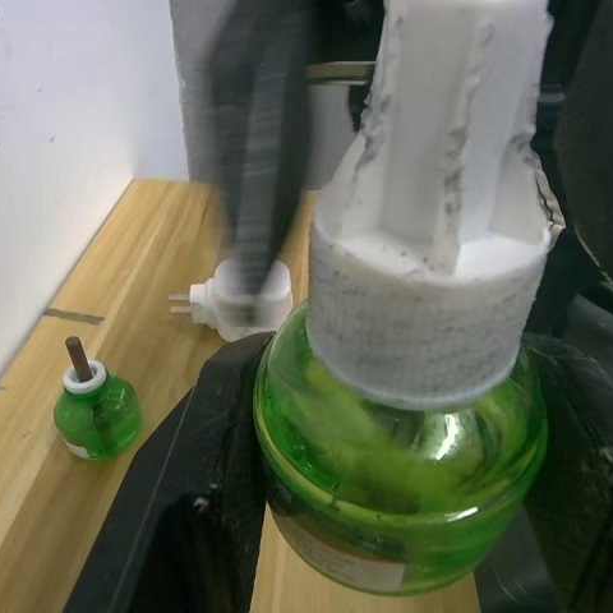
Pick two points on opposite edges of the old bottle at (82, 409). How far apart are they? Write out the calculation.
Real span ≈ 4.1 cm
Opposite edges: (60, 434), (113, 375)
Span in pixels = √((113 - 60)² + (434 - 375)²) = 79 px
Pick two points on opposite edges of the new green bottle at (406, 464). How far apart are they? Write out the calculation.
Real span ≈ 3.7 cm
Opposite edges: (256, 429), (527, 492)
Span in pixels = √((527 - 256)² + (492 - 429)²) = 278 px
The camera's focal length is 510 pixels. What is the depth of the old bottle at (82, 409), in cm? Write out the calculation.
Distance = focal length · real span / span in pixels = 510 · 4.1 / 79 = 26.5 cm
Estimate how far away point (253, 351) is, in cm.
7.8
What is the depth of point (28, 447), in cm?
29.3
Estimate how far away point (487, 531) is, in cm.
6.8
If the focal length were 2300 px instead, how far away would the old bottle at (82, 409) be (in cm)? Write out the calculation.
Distance = focal length · real span / span in pixels = 2300 · 4.1 / 79 = 119.4 cm
